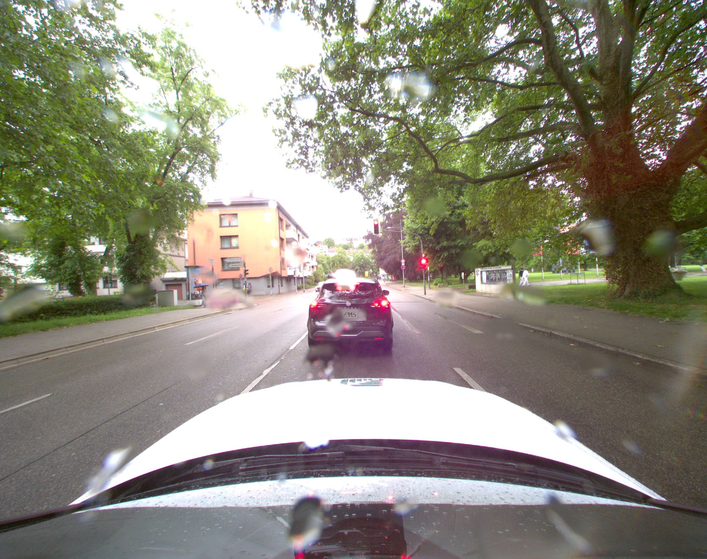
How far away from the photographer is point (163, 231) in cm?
1685

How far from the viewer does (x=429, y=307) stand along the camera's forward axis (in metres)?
14.0

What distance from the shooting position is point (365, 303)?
17.2 ft

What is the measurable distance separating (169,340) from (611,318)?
12769 mm

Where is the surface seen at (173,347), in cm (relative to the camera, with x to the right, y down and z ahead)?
(-483, 179, 691)

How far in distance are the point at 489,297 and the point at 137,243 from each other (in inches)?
872

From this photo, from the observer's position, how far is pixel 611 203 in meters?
8.70

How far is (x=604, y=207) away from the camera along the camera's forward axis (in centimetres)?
917

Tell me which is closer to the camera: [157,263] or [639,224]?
[639,224]

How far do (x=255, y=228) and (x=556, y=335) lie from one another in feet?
110

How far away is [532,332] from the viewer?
7349mm

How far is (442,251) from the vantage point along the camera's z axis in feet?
109

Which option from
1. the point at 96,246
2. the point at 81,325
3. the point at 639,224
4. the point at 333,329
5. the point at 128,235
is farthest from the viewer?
the point at 96,246

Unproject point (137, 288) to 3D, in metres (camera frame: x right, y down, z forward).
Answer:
(-14.58, 0.68, 17.49)

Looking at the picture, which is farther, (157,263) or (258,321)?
(157,263)

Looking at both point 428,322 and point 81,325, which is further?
point 81,325

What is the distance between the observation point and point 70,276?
695 inches

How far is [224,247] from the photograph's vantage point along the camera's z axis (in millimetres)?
34252

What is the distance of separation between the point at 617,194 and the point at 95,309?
2419cm

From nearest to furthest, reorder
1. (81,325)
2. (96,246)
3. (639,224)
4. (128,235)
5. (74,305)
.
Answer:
1. (639,224)
2. (81,325)
3. (74,305)
4. (128,235)
5. (96,246)

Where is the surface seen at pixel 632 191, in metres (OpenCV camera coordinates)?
(9.14, -2.85, 8.80)

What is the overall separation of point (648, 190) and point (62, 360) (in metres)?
17.9

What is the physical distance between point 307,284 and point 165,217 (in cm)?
3811
